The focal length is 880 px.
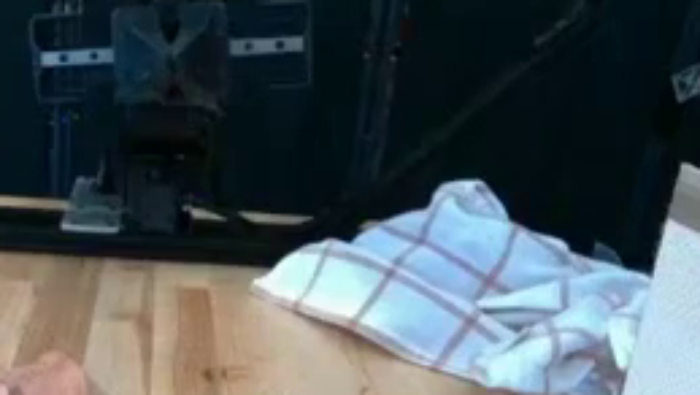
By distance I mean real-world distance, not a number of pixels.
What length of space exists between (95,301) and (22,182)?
0.843 metres

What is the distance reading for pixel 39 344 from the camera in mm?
551

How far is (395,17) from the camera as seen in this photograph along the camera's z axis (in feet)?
4.585

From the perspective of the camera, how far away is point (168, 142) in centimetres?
73.5

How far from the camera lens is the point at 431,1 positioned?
1430 millimetres

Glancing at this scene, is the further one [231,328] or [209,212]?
[209,212]

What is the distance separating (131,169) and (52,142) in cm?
70.8

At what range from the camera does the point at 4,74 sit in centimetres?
134.6

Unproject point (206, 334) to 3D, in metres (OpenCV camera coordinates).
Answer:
(-0.102, 0.096, 0.607)

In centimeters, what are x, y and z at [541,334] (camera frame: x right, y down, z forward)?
(11.9, 8.9, 58.3)

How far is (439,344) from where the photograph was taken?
625 millimetres

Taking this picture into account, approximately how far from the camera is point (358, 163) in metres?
1.450

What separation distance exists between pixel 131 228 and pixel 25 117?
696mm

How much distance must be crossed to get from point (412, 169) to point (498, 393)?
1.009 ft

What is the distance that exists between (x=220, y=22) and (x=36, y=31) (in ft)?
0.402

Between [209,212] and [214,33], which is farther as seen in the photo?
[209,212]

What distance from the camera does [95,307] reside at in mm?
629

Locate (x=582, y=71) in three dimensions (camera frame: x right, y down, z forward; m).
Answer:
(0.344, -0.187, 1.455)

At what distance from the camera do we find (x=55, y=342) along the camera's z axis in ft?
1.821

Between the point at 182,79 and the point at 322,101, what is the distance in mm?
865
